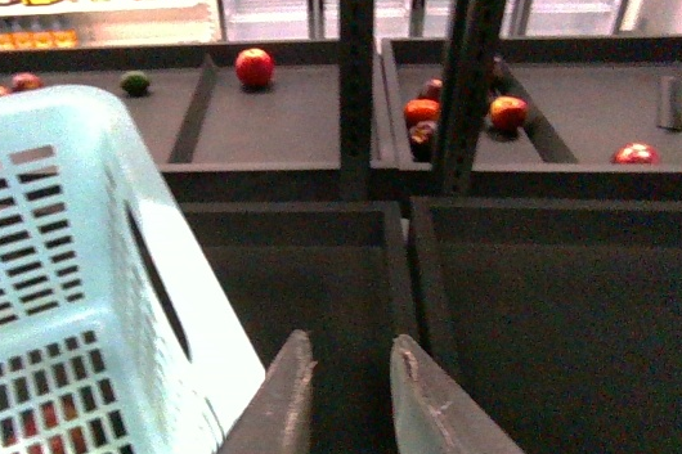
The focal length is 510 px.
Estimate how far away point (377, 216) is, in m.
0.759
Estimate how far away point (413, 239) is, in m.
0.740
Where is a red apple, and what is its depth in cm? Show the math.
Position in the image: (252, 63)
Edge pixels: (254, 48), (254, 88)
Size in pixels = 88 - 48 = 40 px
Real size: about 9.7 cm
Distance from the camera = focal length * real size / size in pixels = 510 * 9.7 / 40 = 123.7 cm
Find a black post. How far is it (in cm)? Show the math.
Position in the image: (353, 40)
Edge pixels: (340, 61), (372, 61)
Size in pixels = 372 - 340 = 32 px
Real size: about 4.4 cm
Distance from the camera = focal length * real size / size in pixels = 510 * 4.4 / 32 = 70.1 cm
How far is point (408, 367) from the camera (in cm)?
8.6
